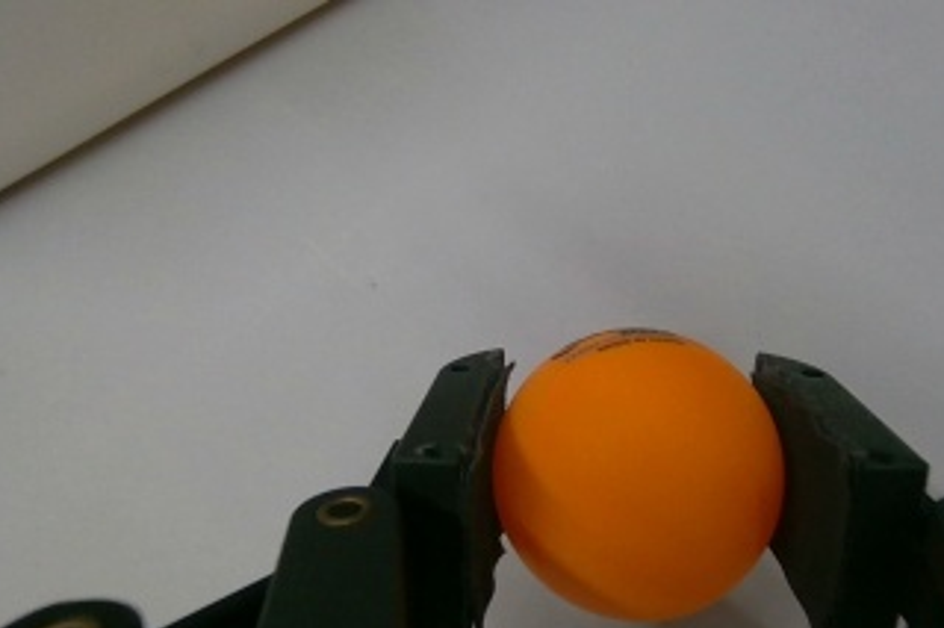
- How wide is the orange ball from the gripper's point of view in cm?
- 3.3cm
